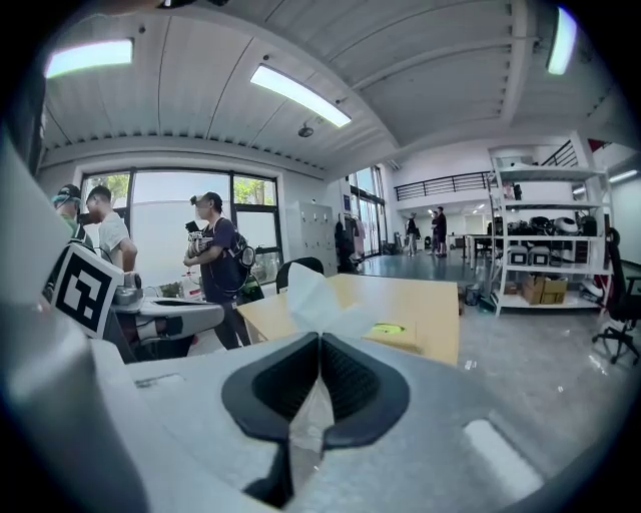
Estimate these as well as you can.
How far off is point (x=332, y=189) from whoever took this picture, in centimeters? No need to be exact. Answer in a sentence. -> The z-distance from the camera to point (x=332, y=189) is 363 centimeters.
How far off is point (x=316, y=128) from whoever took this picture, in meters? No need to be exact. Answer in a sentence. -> The distance from the camera to point (x=316, y=128) is 1.82 meters.
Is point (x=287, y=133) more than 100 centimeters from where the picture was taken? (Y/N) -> Y.
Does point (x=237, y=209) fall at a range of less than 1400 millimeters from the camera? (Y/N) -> N.
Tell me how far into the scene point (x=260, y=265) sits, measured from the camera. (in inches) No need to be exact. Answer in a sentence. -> The depth of point (x=260, y=265) is 108 inches.
